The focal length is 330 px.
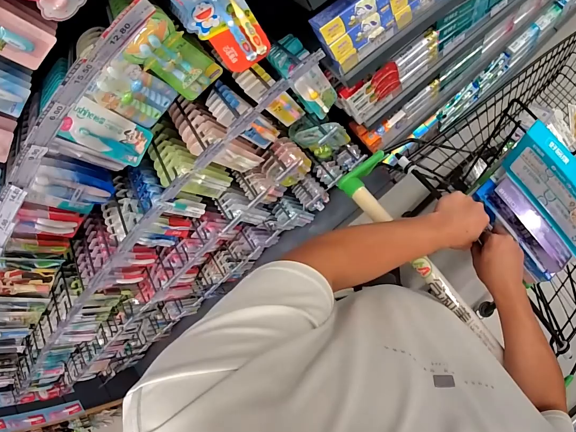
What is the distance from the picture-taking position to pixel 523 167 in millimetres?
411

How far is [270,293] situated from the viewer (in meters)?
0.266

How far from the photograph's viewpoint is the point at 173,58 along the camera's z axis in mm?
449

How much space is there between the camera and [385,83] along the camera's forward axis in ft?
2.451

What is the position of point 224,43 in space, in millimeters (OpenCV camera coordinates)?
(-102, -259, 442)

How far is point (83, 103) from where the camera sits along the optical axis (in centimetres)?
41.7

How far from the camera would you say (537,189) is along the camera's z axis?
0.410 metres

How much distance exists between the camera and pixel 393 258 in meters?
0.402

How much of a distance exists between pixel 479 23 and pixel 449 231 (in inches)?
29.58

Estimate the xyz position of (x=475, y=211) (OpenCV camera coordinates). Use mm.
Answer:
(289, -4, 447)

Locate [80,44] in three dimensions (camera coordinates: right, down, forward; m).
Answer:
(-0.347, -0.268, 0.400)

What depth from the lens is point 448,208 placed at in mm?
461

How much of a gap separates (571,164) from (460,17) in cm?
57.1

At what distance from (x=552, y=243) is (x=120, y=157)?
779 mm

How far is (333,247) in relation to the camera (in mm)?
351

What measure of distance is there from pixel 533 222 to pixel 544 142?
14.9 cm

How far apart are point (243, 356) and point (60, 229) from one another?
654mm

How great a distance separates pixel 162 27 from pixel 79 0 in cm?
14.4
